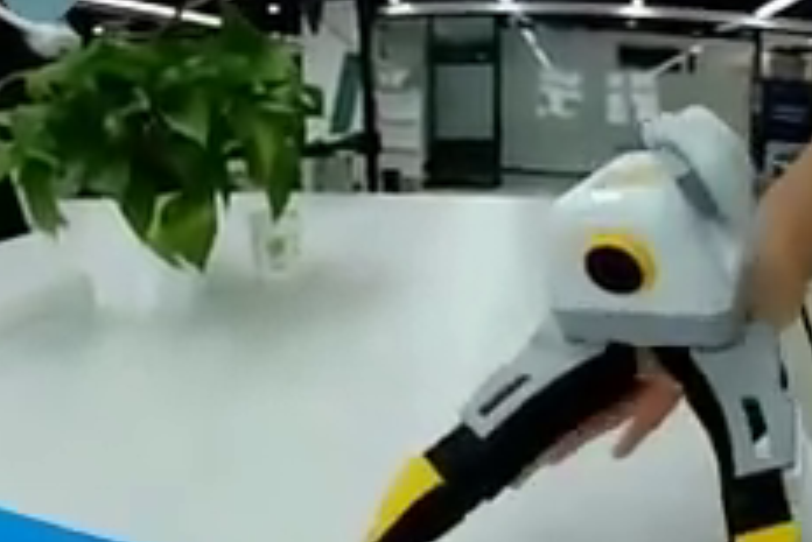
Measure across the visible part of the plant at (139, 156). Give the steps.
Physical size: about 30.8 cm
Edge pixels: (29, 212), (298, 78)
Size in the image = sqrt((298 - 29)^2 + (212 - 78)^2) = 301 px
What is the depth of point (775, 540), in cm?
19.0
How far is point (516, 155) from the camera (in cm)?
556.9
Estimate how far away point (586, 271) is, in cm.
25.2
